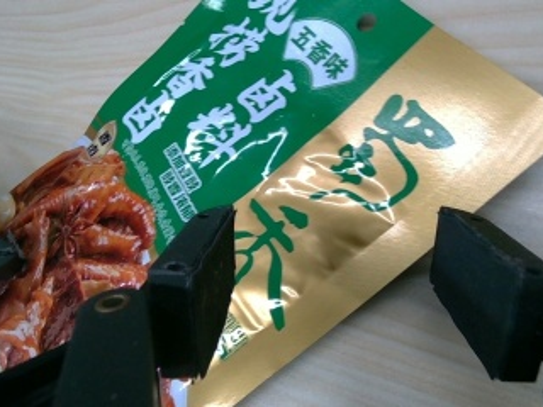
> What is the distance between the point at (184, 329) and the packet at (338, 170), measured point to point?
Approx. 3.3 inches.
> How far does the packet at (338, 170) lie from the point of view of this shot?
Approx. 5.3 inches.
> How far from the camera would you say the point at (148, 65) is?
Approx. 7.5 inches.
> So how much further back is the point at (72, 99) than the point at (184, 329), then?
Approx. 5.8 inches.
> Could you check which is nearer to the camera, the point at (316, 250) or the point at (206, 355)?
The point at (206, 355).
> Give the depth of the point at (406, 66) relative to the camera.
Approx. 5.3 inches.
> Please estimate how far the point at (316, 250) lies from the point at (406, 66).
Approx. 3.0 inches.
